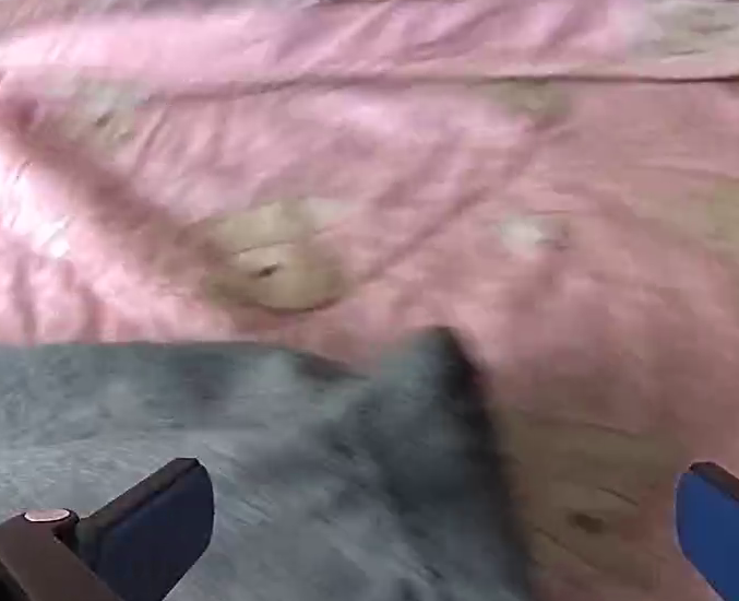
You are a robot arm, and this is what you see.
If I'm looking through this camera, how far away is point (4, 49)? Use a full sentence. Looking through the camera, point (4, 49) is about 12.7 inches away.
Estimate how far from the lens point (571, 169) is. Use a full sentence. Point (571, 169) is at a depth of 10.6 inches.
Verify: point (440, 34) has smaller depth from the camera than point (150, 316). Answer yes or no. No
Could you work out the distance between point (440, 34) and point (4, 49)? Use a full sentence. The straight-line distance between point (440, 34) and point (4, 49) is 7.5 inches.
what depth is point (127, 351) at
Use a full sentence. The scene depth at point (127, 351) is 8.8 inches.
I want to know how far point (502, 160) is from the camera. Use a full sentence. Seen from the camera, point (502, 160) lies at a depth of 10.8 inches.
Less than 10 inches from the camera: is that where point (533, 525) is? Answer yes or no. Yes
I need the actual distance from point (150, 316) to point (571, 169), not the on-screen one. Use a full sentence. From point (150, 316) to point (571, 169) it is 5.8 inches.
